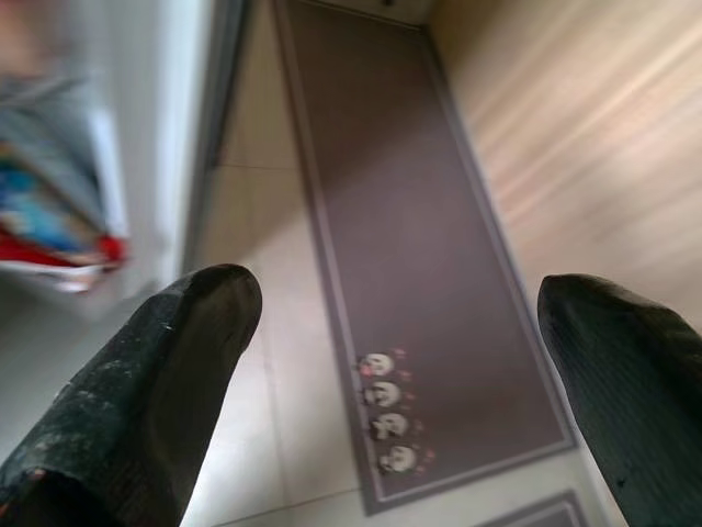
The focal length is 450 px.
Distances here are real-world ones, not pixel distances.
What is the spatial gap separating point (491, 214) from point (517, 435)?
19.09 inches

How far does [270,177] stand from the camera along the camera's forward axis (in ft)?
2.787

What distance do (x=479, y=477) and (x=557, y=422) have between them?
21.8cm

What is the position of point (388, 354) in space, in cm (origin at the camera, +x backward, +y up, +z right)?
(-81.2, -17.6, 6.9)

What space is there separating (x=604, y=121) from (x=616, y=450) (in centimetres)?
92.7

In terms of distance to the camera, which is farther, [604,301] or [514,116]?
[514,116]

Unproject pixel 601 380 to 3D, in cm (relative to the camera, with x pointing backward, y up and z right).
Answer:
(-7.6, -2.1, 4.3)

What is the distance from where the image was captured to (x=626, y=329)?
70 mm

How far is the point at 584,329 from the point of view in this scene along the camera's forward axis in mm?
81

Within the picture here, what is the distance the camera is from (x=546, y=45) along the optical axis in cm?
94.8

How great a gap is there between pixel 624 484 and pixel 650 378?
20 mm

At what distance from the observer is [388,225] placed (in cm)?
90.9

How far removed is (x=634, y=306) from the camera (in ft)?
0.243

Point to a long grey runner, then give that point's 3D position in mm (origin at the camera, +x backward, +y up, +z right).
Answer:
(407, 232), at (-920, 53, 116)

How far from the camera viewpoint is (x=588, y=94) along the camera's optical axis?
86.3 cm

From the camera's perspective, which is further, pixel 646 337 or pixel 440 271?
pixel 440 271

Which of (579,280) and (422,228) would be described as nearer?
(579,280)

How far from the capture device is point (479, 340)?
0.888m
